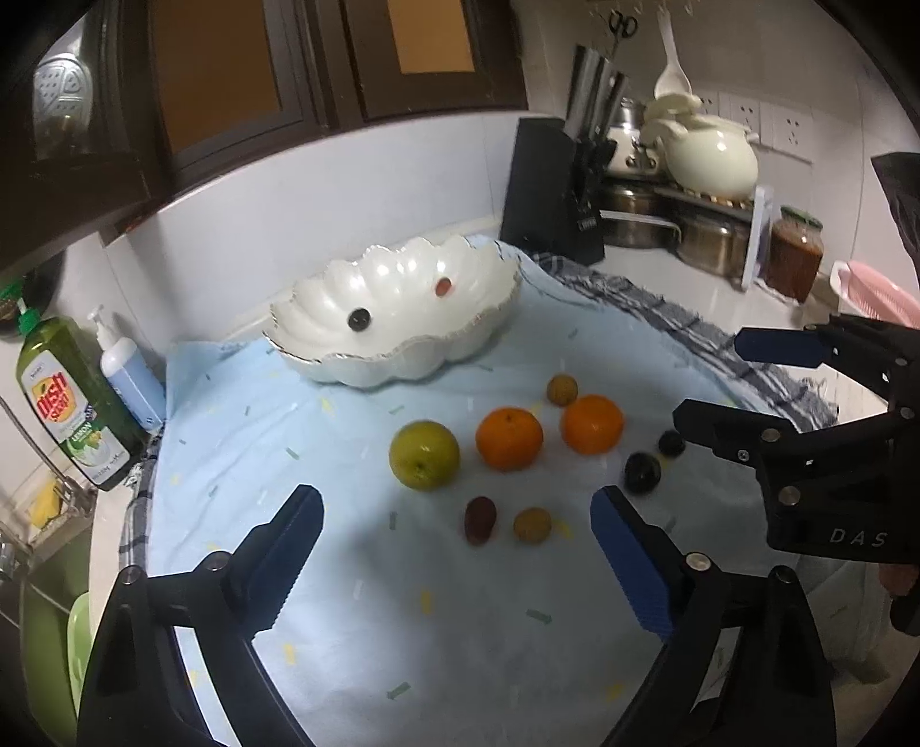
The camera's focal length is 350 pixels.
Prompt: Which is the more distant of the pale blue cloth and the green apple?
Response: green apple

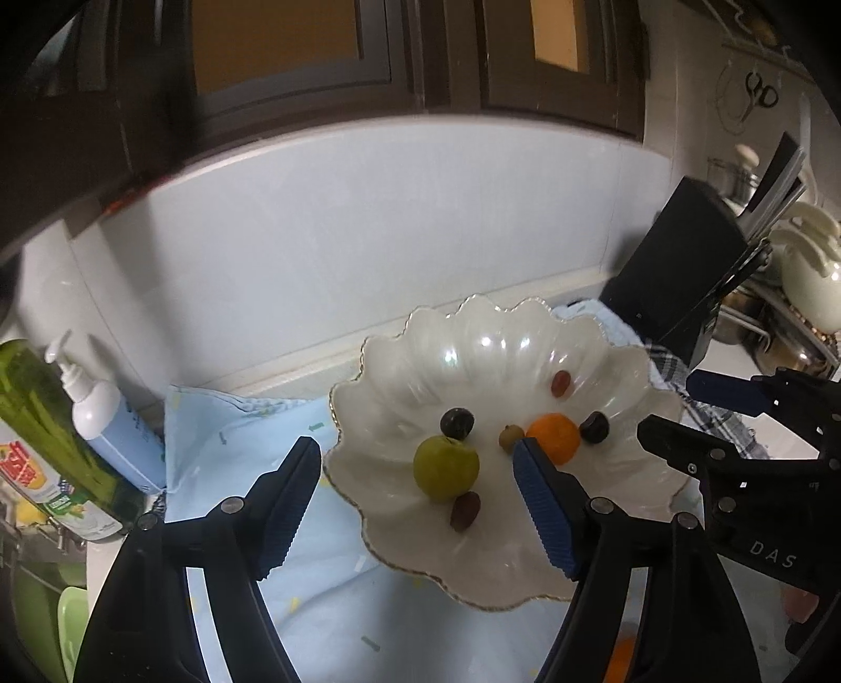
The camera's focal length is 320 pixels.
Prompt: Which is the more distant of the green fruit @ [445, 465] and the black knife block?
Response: black knife block

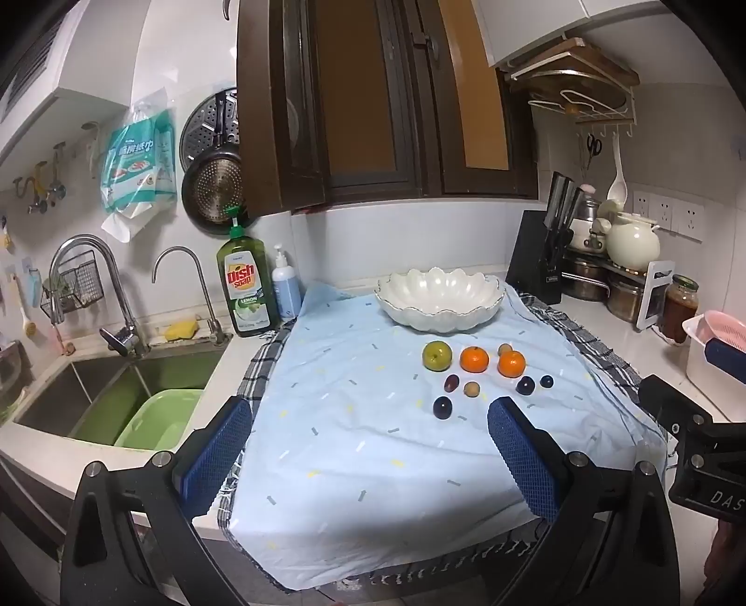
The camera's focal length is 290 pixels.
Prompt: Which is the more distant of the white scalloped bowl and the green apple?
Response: white scalloped bowl

